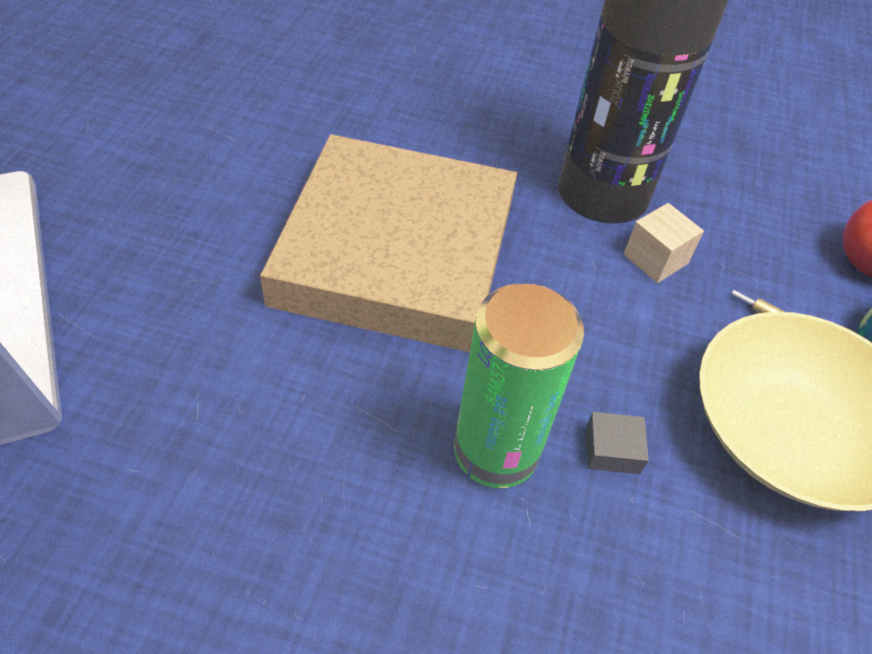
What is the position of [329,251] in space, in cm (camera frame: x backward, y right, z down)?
(-52.8, -7.3, -5.1)

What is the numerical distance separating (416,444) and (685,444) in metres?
0.17

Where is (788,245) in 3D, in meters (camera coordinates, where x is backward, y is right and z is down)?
(-0.610, 0.278, -0.064)

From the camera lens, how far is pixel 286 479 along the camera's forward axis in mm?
460

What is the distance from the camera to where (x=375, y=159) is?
1.929ft

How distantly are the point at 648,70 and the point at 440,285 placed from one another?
19.4cm

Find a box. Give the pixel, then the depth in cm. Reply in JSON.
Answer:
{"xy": [392, 242], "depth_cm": 53.7}

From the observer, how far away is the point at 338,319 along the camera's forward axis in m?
0.53

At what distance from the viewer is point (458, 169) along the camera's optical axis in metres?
0.59

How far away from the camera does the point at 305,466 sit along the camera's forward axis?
0.47 m

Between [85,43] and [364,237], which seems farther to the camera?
[85,43]

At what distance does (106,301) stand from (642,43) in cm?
39.5

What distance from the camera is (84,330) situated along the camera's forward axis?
1.692ft

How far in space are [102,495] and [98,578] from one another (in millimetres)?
49

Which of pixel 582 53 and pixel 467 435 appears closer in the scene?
pixel 467 435

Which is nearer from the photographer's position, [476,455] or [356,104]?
[476,455]

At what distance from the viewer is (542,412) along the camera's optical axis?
398mm

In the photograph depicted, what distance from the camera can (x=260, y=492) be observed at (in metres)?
0.45
